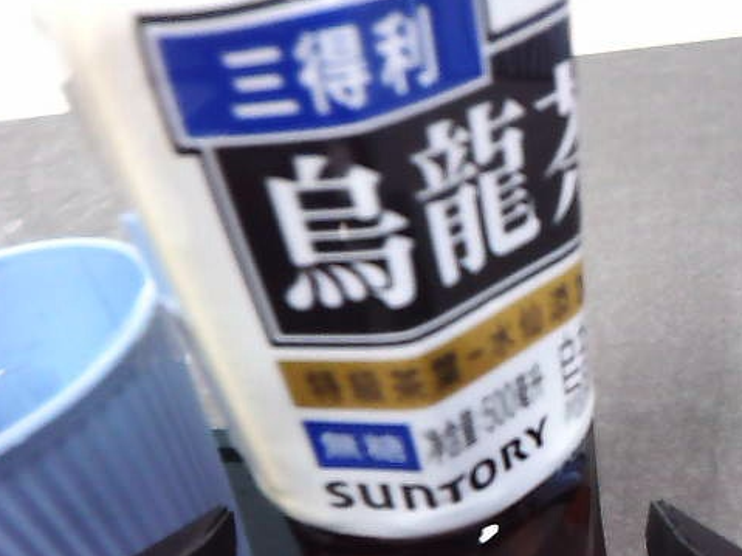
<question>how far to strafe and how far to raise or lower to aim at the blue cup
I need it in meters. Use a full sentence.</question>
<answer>The alignment correction needed for the blue cup in the tool frame is 0.062 m left and 0.015 m up.</answer>
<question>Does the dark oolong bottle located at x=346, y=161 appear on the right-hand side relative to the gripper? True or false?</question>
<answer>false</answer>
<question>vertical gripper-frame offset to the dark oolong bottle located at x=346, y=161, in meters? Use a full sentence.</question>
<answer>Relative to where the jaws point in the wrist view, the dark oolong bottle located at x=346, y=161 is 0.065 m up.</answer>
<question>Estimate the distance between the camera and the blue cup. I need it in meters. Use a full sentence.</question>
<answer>Looking through the camera, the blue cup is about 0.118 m away.</answer>
